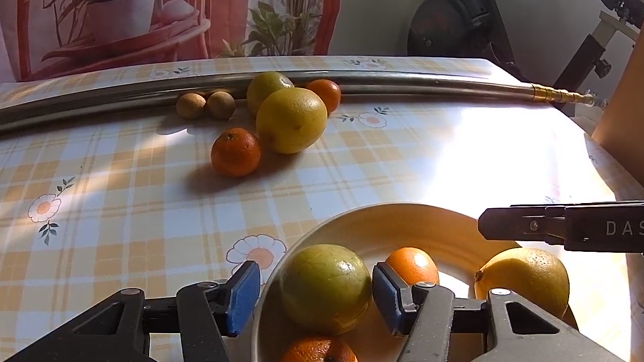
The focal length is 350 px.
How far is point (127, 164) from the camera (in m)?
0.26
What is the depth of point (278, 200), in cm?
25.5
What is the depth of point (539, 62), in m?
1.05
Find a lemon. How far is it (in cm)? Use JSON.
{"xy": [524, 280], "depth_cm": 16.0}
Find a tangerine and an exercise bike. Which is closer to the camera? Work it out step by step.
Tangerine: pixel (235, 152), depth ≈ 25.0 cm
Exercise bike: pixel (482, 2), depth ≈ 101.3 cm
Depths: 25.0 < 101.3
Answer: tangerine
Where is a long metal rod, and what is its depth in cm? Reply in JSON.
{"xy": [87, 100], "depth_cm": 29.0}
